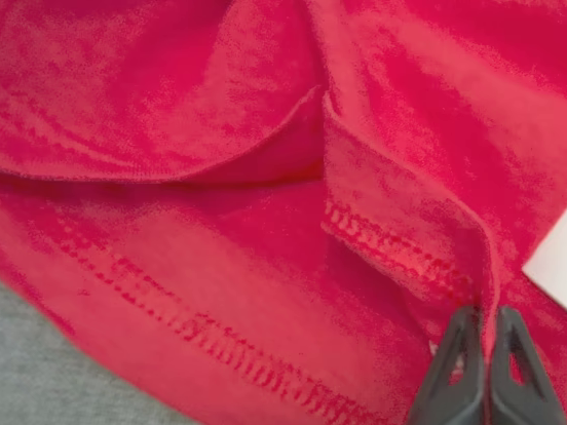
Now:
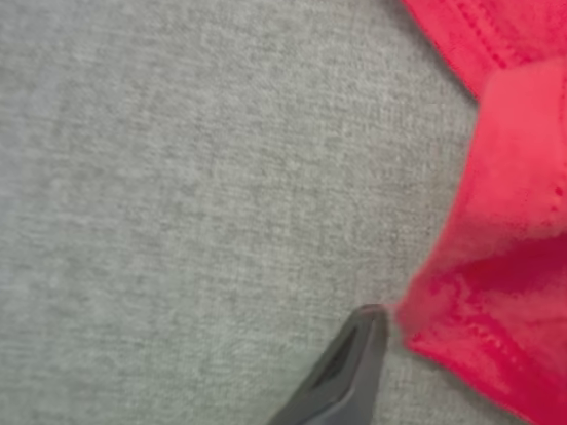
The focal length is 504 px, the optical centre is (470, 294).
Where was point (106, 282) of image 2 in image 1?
out of view
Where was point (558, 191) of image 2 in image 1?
moved
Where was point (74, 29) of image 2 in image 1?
out of view
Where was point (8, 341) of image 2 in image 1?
out of view
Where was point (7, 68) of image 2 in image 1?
out of view
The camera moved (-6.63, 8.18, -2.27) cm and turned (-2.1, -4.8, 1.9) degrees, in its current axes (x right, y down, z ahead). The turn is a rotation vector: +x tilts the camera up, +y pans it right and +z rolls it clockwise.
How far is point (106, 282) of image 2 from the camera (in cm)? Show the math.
Same point in image 1: out of view, so can't triangulate
Depth: about 9.0 cm
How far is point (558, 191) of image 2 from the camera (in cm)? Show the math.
Same point in image 1: it moved, so can't triangulate
Depth: about 7.4 cm
